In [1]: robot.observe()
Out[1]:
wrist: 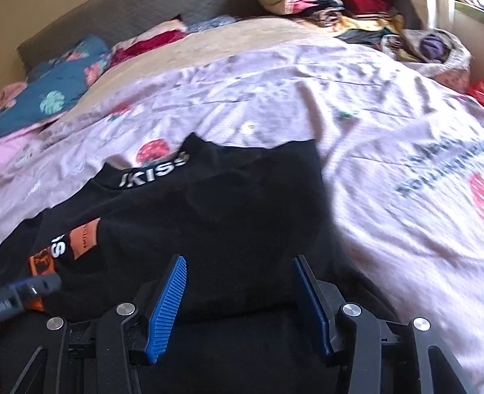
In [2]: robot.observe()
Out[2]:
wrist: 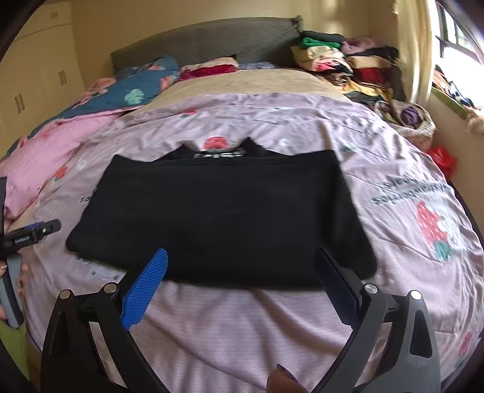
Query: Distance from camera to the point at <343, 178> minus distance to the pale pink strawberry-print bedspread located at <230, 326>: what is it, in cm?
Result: 9.5
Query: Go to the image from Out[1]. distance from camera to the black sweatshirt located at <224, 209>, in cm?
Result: 22.6
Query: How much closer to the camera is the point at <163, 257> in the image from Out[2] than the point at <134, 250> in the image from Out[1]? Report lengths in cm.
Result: 10.3
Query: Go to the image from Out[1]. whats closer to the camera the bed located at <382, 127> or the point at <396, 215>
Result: point at <396, 215>
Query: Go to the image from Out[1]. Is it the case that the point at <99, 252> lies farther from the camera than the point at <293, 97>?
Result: No
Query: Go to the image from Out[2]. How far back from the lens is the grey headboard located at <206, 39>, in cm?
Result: 133.4
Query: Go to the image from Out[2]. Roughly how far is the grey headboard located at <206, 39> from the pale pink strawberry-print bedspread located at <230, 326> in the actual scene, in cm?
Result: 210.6
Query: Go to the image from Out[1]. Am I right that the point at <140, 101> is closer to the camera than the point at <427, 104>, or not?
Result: No
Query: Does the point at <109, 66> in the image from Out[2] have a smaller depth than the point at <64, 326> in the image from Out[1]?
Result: No
